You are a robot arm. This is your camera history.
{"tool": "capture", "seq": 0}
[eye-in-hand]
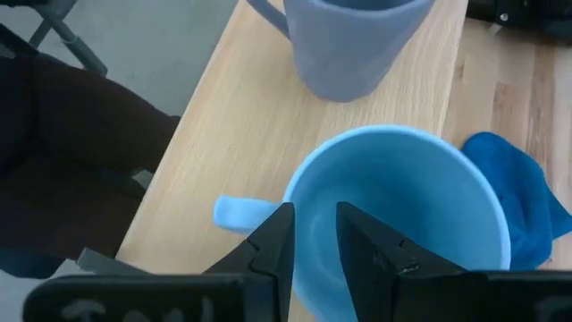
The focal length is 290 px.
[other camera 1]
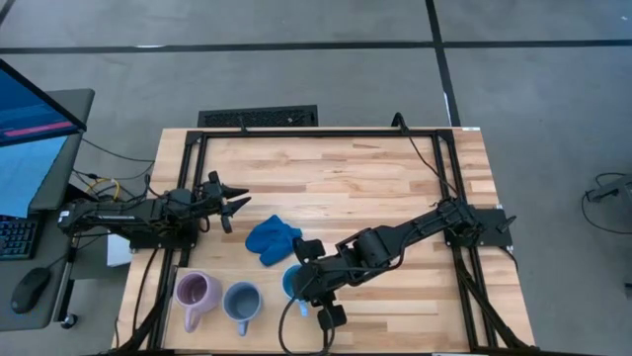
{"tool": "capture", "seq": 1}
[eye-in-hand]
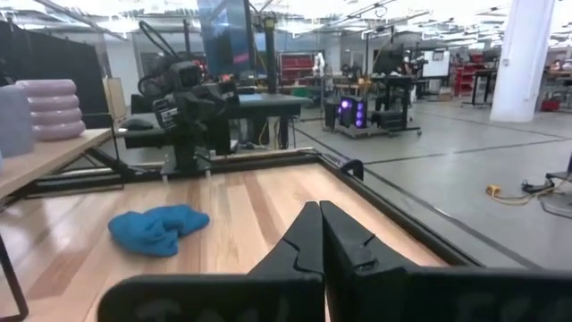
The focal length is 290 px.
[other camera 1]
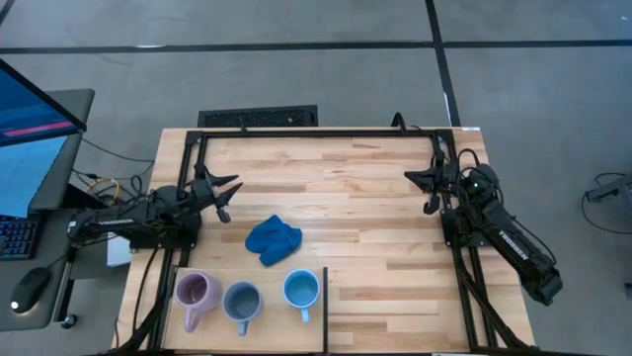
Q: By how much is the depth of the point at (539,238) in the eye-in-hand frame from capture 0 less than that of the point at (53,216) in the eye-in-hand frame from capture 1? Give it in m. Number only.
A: 0.274
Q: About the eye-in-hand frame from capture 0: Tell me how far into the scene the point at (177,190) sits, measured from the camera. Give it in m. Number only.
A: 0.212
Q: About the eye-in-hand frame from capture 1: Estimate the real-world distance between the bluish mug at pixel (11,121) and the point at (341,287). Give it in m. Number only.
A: 0.541
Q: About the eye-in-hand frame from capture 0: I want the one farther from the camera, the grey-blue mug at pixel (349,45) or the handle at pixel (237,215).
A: grey-blue mug
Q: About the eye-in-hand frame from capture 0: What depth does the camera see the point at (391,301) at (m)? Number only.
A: 0.062
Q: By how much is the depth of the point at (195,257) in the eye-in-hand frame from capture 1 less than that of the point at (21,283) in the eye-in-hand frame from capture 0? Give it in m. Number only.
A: 0.598
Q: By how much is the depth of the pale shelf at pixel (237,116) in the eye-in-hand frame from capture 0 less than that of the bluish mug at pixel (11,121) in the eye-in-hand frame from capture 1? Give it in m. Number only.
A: 0.184
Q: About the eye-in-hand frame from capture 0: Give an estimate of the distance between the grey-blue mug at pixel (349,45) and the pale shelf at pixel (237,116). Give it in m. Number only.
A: 0.105
